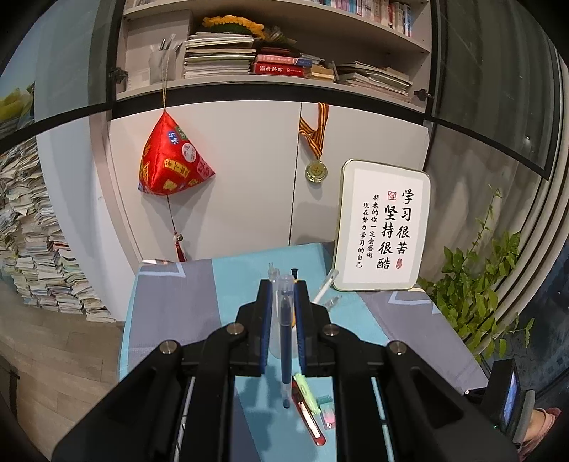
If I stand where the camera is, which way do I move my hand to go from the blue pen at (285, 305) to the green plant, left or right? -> right
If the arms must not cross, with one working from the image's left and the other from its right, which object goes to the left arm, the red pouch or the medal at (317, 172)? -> the red pouch
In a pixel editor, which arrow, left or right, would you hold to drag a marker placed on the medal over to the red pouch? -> left
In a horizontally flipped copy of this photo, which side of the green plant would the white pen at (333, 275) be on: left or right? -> right
